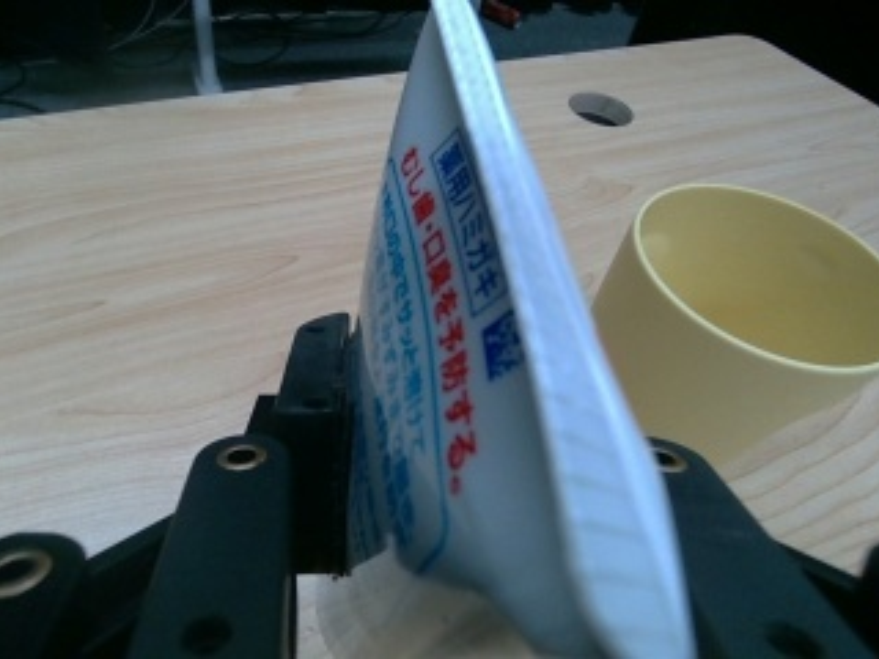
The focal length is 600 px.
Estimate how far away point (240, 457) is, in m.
0.08
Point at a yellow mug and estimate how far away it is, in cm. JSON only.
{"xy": [756, 311], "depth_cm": 23.6}
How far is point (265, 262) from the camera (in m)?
0.31
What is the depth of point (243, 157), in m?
0.37
